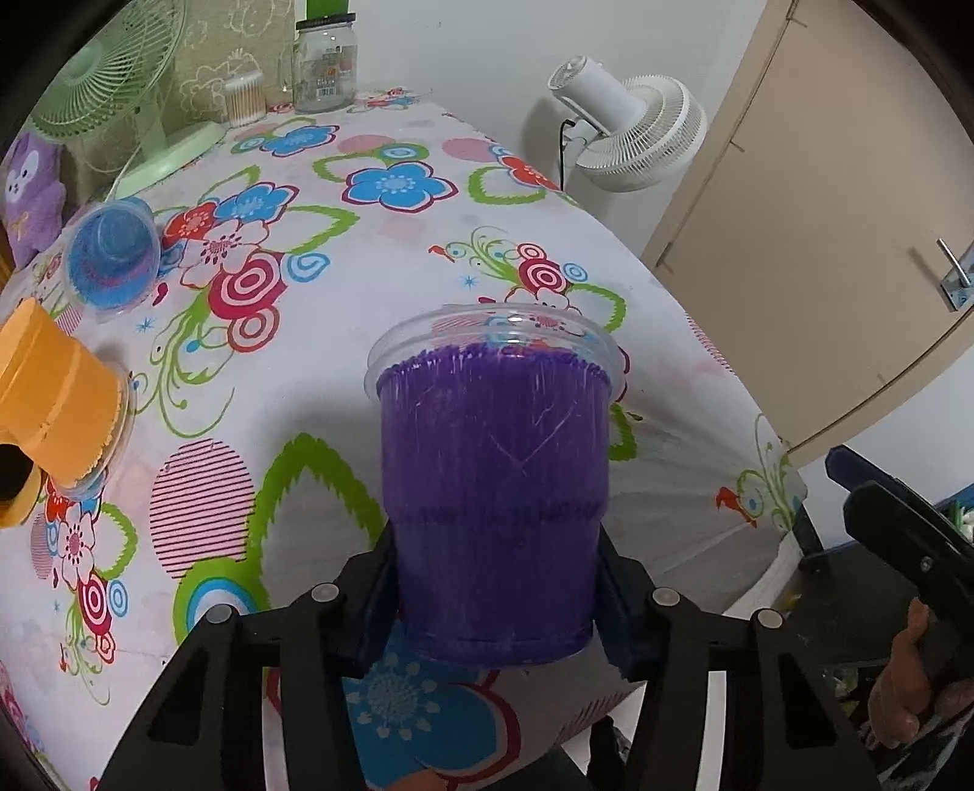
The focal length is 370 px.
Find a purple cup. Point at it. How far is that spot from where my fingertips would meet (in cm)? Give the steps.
Where the fingertips would meet: at (490, 522), depth ≈ 13.1 cm
Purple cup: at (495, 399), depth ≈ 8.0 cm
Ahead = object depth − fingertip depth = 8.0 − 13.1 = -5.1 cm
Right of the fingertips ≈ 0.1 cm
Down from the fingertips ≈ -4.0 cm
Distance = √(ahead² + right² + down²) = √((-5.1)² + 0.1² + (-4.0)²) = 6.5 cm
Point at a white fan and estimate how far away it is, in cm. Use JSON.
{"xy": [637, 130], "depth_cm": 45.1}
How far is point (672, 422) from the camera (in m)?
0.17
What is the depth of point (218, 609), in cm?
6.2
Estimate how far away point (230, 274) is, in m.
0.17
